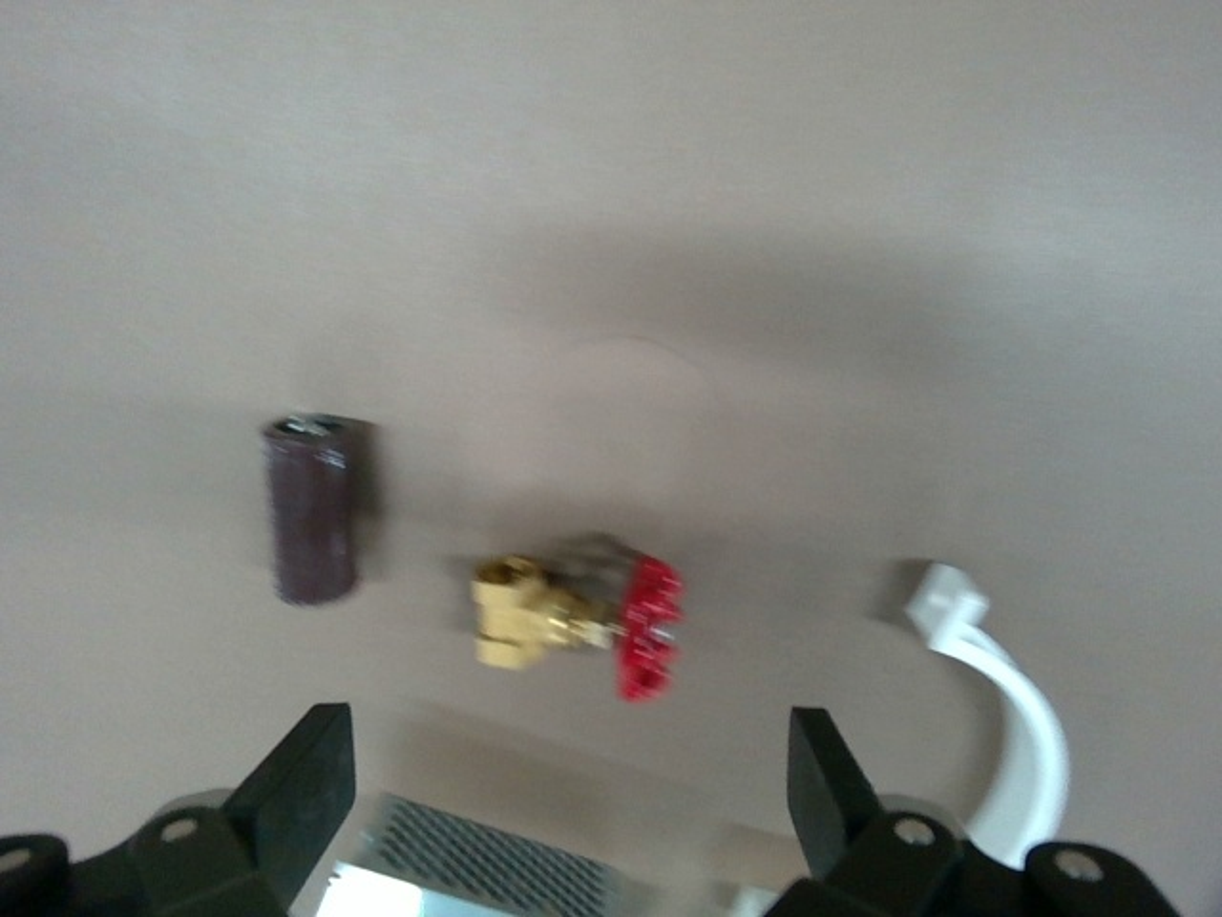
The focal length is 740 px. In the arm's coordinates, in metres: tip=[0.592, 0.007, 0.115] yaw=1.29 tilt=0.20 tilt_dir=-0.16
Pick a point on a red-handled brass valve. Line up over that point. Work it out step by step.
Red-handled brass valve: at (583, 618)
Going straight down, the gripper lands at: (581, 540)
Offset right in the image: about 0.000 m
Offset up in the image: about -0.020 m
Image right, in the arm's axes = (cos(yaw), sin(yaw)) = (cos(1.29), sin(1.29)) = (0.277, 0.961)
Image up, in the arm's axes = (-sin(yaw), cos(yaw)) = (-0.961, 0.277)
Move = offset right * image right + offset up * image up = 0.000 * (0.277, 0.961) + (-0.020) * (-0.961, 0.277) = (0.019, -0.006) m
New position = tip + move = (0.592, 0.007) + (0.019, -0.006) = (0.611, 0.001) m
Distance to move = sqrt(0.019^2 + (-0.006)^2) = 0.01992 m
Already lined up (within 0.02 m)? 0.01992 < 0.02, so yes
